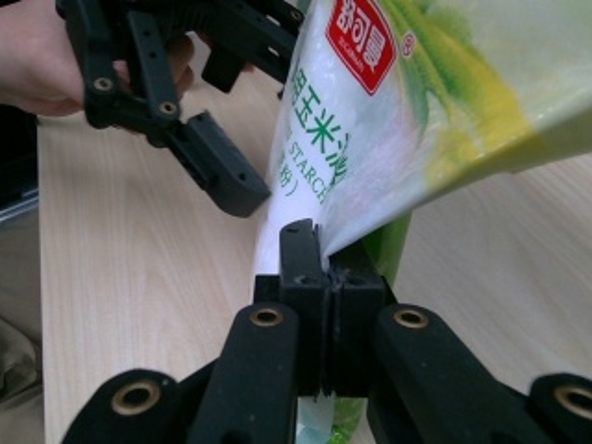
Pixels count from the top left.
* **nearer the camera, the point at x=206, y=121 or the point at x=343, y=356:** The point at x=343, y=356
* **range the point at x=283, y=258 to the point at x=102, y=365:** 17 cm
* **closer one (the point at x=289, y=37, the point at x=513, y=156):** The point at x=513, y=156
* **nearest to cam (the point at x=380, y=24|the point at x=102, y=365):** The point at x=380, y=24
